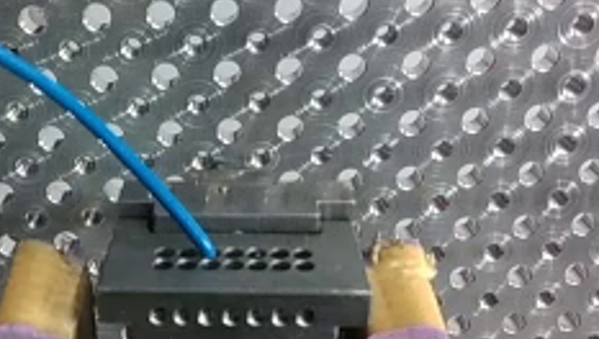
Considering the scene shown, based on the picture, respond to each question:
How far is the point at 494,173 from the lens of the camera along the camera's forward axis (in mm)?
270

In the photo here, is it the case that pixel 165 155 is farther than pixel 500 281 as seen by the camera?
No

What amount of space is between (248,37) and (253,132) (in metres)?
0.032

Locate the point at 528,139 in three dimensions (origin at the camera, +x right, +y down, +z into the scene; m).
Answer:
(0.075, -0.010, 0.266)

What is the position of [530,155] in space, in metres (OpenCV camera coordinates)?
(0.076, -0.005, 0.268)

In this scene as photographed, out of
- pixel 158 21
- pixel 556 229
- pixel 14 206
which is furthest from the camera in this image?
pixel 556 229

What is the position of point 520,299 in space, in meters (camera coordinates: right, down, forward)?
(0.079, 0.047, 0.291)

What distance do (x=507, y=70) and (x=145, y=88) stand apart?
0.116 meters

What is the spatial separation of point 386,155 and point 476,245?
48 millimetres

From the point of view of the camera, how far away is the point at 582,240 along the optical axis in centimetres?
28.3

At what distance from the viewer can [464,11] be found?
24.6 centimetres

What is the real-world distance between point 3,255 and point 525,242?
0.603ft

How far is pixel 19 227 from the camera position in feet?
0.860

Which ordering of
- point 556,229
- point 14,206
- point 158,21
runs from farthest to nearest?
point 556,229 > point 14,206 > point 158,21

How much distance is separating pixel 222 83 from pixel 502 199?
105 mm

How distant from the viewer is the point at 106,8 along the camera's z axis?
235 millimetres

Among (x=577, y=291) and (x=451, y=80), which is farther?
(x=577, y=291)

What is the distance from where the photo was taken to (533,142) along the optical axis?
26.6 cm

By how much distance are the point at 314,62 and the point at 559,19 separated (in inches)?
2.98

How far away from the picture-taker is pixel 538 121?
26.3 cm

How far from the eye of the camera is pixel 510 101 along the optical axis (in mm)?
260

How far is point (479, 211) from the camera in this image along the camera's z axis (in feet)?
0.903

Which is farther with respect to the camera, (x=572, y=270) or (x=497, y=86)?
(x=572, y=270)
